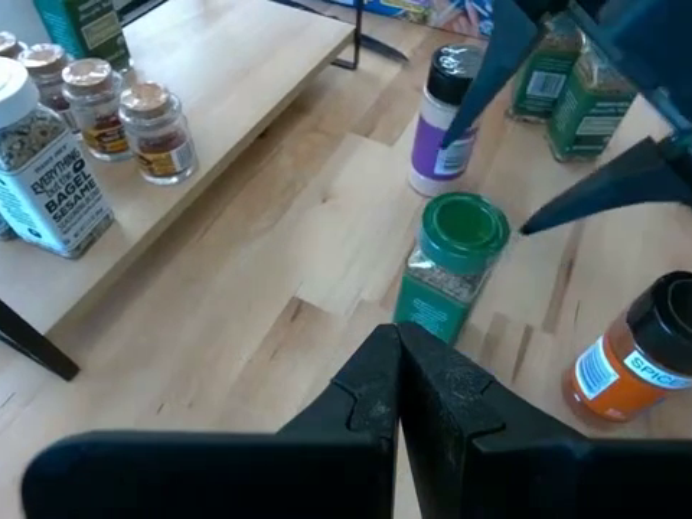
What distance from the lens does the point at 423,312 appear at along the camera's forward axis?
0.267 m

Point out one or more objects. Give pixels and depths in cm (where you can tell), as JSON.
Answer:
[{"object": "black lid", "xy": [655, 353], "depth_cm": 21.5}, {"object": "purple-labelled jar", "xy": [438, 121]}]

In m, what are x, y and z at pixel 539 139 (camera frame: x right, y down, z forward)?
(0.186, -0.115, 0.446)

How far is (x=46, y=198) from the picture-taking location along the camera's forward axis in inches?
9.81

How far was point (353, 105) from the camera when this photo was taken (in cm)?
46.8

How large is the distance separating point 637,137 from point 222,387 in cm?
44.5

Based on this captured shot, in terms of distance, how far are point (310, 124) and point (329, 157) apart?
50 millimetres

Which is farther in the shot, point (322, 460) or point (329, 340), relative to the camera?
point (329, 340)

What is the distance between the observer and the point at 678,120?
190 millimetres

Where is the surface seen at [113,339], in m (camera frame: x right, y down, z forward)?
(-0.154, 0.053, 0.306)

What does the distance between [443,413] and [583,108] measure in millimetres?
392

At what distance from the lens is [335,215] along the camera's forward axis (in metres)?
0.378

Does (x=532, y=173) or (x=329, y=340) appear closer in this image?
(x=329, y=340)

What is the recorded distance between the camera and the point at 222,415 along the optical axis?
27.9 centimetres

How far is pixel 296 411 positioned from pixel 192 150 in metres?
0.194

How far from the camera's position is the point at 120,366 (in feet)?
0.968

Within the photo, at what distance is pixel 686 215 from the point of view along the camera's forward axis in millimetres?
392

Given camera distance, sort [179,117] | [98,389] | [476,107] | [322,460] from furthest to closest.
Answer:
1. [179,117]
2. [98,389]
3. [476,107]
4. [322,460]
